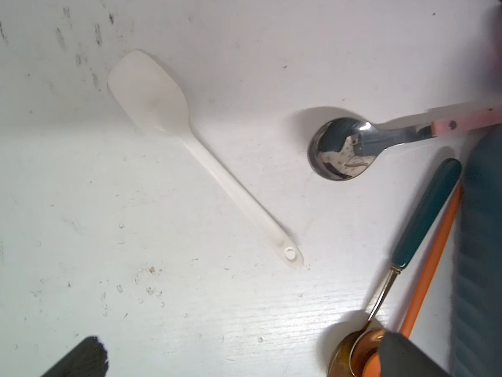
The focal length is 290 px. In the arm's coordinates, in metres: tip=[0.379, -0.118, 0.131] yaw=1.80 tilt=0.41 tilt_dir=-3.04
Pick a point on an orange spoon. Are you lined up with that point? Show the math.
Orange spoon: pixel (433, 263)
Where the gripper would land: (238, 248)
Offset right in the image ≈ 0.149 m
Offset up in the image ≈ -0.014 m
Image right, in the arm's axes = (cos(yaw), sin(yaw)) = (cos(1.80), sin(1.80)) = (-0.227, 0.974)
Image up, in the arm's axes = (-sin(yaw), cos(yaw)) = (-0.974, -0.227)
Move = offset right × image right + offset up × image up = 0.149 × (-0.227, 0.974) + (-0.014) × (-0.974, -0.227) = (-0.020, 0.148) m
Goal = tip + move = (0.379, -0.118) + (-0.020, 0.148) = (0.359, 0.030) m
Length of the move = √((-0.020)² + 0.148²) = 0.149 m
Lined up (within 0.02 m)? 0.149 ≥ 0.02, so no
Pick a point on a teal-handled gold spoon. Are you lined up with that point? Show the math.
Teal-handled gold spoon: pixel (420, 217)
Where the gripper would land: (238, 248)
Offset right in the image ≈ 0.133 m
Offset up in the image ≈ 0.021 m
Image right, in the arm's axes = (cos(yaw), sin(yaw)) = (cos(1.80), sin(1.80)) = (-0.227, 0.974)
Image up, in the arm's axes = (-sin(yaw), cos(yaw)) = (-0.974, -0.227)
Move = offset right × image right + offset up × image up = 0.133 × (-0.227, 0.974) + 0.021 × (-0.974, -0.227) = (-0.051, 0.125) m
Goal = tip + move = (0.379, -0.118) + (-0.051, 0.125) = (0.328, 0.007) m
Length of the move = √((-0.051)² + 0.125²) = 0.135 m
Lined up (within 0.02 m)? 0.135 ≥ 0.02, so no
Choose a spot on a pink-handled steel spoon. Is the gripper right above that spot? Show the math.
Pink-handled steel spoon: pixel (346, 146)
Where the gripper would land: (238, 248)
Offset right in the image ≈ 0.070 m
Offset up in the image ≈ 0.068 m
Image right, in the arm's axes = (cos(yaw), sin(yaw)) = (cos(1.80), sin(1.80)) = (-0.227, 0.974)
Image up, in the arm's axes = (-sin(yaw), cos(yaw)) = (-0.974, -0.227)
Move = offset right × image right + offset up × image up = 0.070 × (-0.227, 0.974) + 0.068 × (-0.974, -0.227) = (-0.082, 0.053) m
Goal = tip + move = (0.379, -0.118) + (-0.082, 0.053) = (0.297, -0.065) m
Length of the move = √((-0.082)² + 0.053²) = 0.098 m
Lined up (within 0.02 m)? 0.098 ≥ 0.02, so no
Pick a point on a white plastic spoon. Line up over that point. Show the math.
White plastic spoon: pixel (191, 141)
Where the gripper would land: (238, 248)
Offset right in the image ≈ -0.033 m
Offset up in the image ≈ 0.073 m
Image right, in the arm's axes = (cos(yaw), sin(yaw)) = (cos(1.80), sin(1.80)) = (-0.227, 0.974)
Image up, in the arm's axes = (-sin(yaw), cos(yaw)) = (-0.974, -0.227)
Move = offset right × image right + offset up × image up = -0.033 × (-0.227, 0.974) + 0.073 × (-0.974, -0.227) = (-0.064, -0.049) m
Goal = tip + move = (0.379, -0.118) + (-0.064, -0.049) = (0.315, -0.167) m
Length of the move = √((-0.064)² + (-0.049)²) = 0.081 m
Lined up before the move (within 0.02 m)? 0.081 ≥ 0.02, so no
